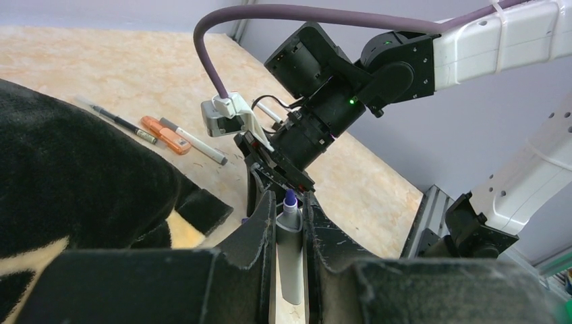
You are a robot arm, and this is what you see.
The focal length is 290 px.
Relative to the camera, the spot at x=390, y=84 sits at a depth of 28 centimeters.
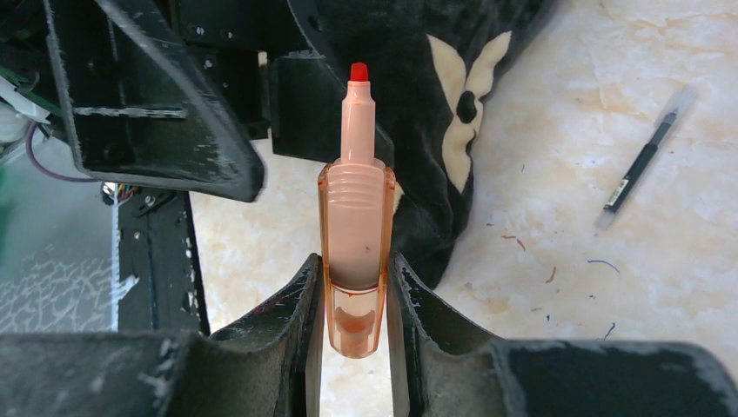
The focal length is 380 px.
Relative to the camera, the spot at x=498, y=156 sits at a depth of 35 centimeters.
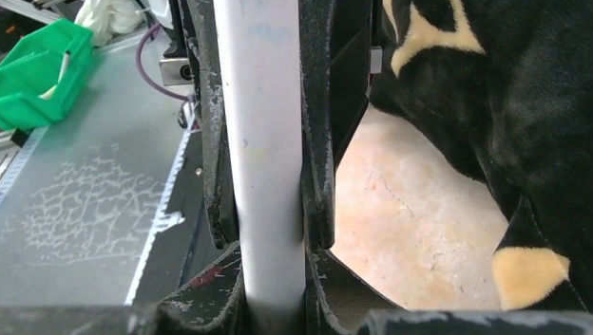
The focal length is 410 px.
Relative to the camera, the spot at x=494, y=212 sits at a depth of 34 centimeters.
